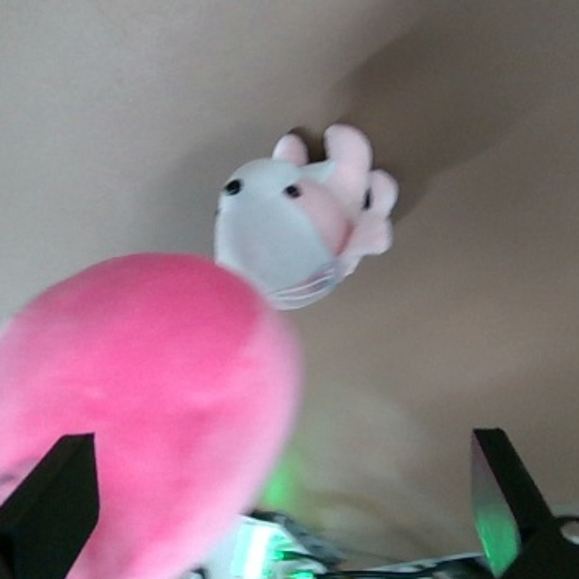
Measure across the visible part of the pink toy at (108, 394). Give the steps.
Actual span ≈ 12.3 cm
Endpoints: (22, 310), (237, 518)
Apparent span = √((237 − 22)² + (518 − 310)²) = 299 px
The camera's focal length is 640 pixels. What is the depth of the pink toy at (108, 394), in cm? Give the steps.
Distance from the camera = focal length × actual span / apparent span = 640 × 12.3 / 299 = 26.3 cm
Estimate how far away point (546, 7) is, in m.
0.454
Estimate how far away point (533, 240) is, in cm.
58.0
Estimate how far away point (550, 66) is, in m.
0.480
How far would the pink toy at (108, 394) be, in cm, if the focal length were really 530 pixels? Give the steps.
Distance from the camera = focal length × actual span / apparent span = 530 × 12.3 / 299 = 21.8 cm
